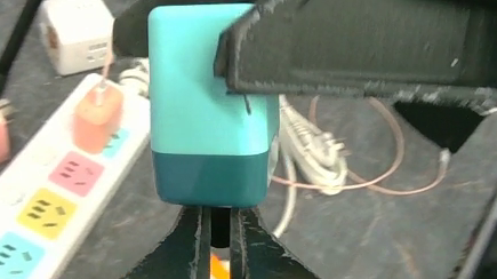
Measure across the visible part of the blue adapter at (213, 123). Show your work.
Physical size ≈ 4.4 cm
Endpoints: (211, 4), (216, 205)
Size in the image = √((216 - 211)² + (205 - 4)²) = 201 px
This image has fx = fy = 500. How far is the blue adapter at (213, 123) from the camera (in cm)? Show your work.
Depth = focal length · physical size / size in the image = 500 · 4.4 / 201 = 10.9 cm
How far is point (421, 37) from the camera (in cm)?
10.8
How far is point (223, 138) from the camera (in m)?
0.106
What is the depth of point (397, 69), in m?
0.107
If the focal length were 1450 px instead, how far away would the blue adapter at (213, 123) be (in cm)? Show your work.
Depth = focal length · physical size / size in the image = 1450 · 4.4 / 201 = 31.7 cm
